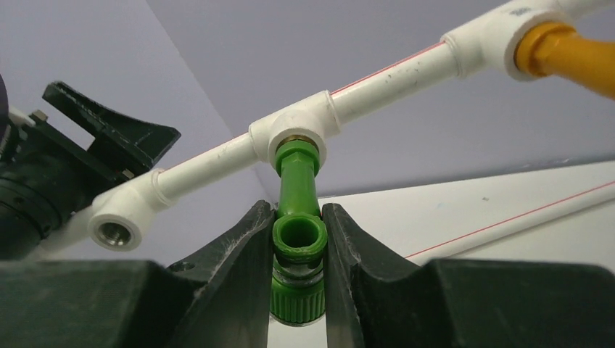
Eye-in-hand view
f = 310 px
Which is nearer to us in this shot, the spot at pixel (607,87) or the spot at pixel (347,135)?
1. the spot at pixel (607,87) 2. the spot at pixel (347,135)
=> 1. the spot at pixel (607,87)
Which is nearer to us in this shot, the spot at pixel (171,59) or the spot at pixel (547,173)?
1. the spot at pixel (171,59) 2. the spot at pixel (547,173)
=> 2. the spot at pixel (547,173)
Which is nearer to us in this shot, the spot at pixel (333,178) or the spot at pixel (339,35)?
1. the spot at pixel (333,178) 2. the spot at pixel (339,35)
=> 2. the spot at pixel (339,35)
